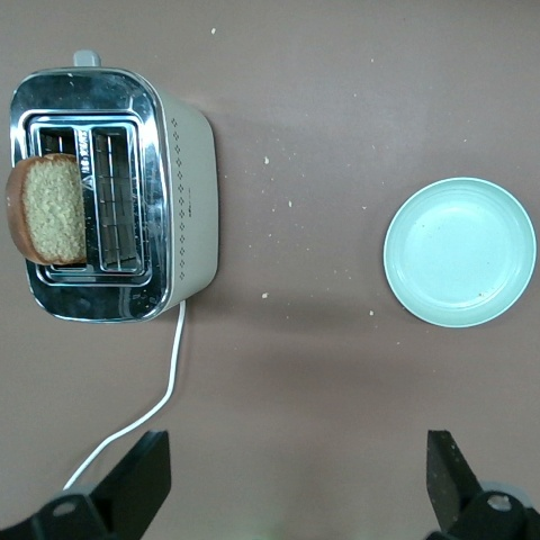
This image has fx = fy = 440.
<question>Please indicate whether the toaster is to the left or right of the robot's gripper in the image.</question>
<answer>left</answer>
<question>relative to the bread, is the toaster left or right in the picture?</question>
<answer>right</answer>
